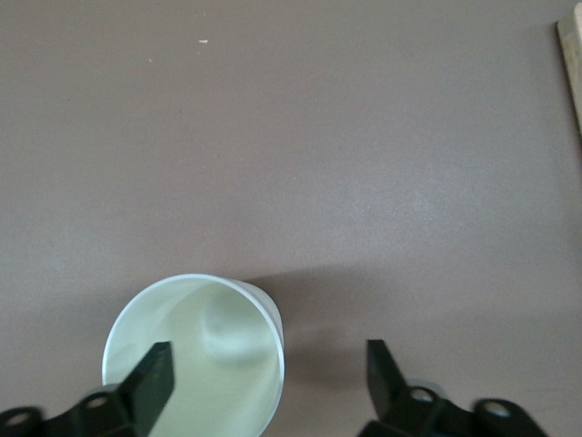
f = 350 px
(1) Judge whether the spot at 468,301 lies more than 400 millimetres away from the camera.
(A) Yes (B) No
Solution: (B)
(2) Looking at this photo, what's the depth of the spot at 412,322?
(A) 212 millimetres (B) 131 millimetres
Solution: (A)
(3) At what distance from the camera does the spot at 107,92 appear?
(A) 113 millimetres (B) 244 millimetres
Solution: (B)
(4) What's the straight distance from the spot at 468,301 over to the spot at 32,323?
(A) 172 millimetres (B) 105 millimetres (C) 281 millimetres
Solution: (C)
